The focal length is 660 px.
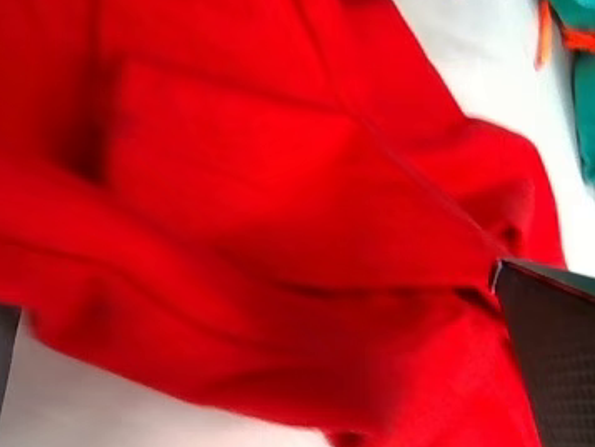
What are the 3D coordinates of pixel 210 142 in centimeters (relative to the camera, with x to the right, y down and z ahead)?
(-1.6, -1.5, 11.9)

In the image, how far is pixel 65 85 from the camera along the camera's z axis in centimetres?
10.5

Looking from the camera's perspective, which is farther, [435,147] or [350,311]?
[435,147]

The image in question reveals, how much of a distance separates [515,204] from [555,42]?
0.821 ft

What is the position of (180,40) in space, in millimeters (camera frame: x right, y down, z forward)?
(-22, -35, 122)

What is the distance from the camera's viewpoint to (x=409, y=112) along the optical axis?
0.22 m

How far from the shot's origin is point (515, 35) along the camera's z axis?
37.1 centimetres

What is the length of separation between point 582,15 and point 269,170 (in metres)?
0.36

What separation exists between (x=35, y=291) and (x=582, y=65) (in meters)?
0.45

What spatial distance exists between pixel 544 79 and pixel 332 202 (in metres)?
0.30

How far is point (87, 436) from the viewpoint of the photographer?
0.332ft

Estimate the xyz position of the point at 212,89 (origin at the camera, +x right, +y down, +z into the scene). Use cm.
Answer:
(-1.6, -2.5, 12.1)

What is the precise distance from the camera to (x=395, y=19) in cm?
22.2

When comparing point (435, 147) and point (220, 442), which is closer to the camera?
point (220, 442)

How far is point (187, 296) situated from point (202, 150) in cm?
3.0

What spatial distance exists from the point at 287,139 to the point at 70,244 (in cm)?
6.7

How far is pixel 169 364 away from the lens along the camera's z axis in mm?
103

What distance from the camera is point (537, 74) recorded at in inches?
15.54

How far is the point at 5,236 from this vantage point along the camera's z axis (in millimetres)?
74

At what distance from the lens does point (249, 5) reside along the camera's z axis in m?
0.14
